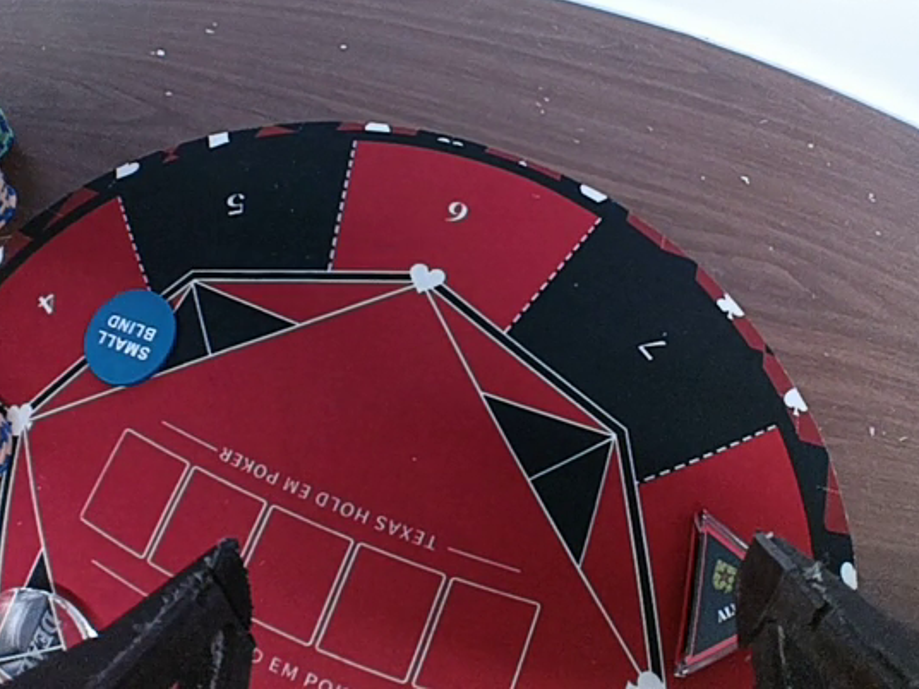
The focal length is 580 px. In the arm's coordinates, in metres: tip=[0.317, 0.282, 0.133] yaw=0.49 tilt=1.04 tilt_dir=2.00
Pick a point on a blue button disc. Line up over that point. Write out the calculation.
Blue button disc: pixel (132, 329)
Going straight down, the gripper lands at: (468, 611)
Gap right in the picture ~ -0.155 m
Gap up in the picture ~ 0.107 m
Picture right, in the arm's axes = (cos(yaw), sin(yaw)) = (cos(0.49), sin(0.49)) = (0.882, 0.471)
Picture up, in the arm's axes = (-sin(yaw), cos(yaw)) = (-0.471, 0.882)
Move = gap right * picture right + gap up * picture up = -0.155 * (0.882, 0.471) + 0.107 * (-0.471, 0.882) = (-0.187, 0.021) m
New position = tip + move = (0.317, 0.282) + (-0.187, 0.021) = (0.130, 0.303) m
Length of the move = sqrt((-0.187)**2 + 0.021**2) = 0.188 m
Already lined up (within 0.02 m)? 0.188 >= 0.02, so no
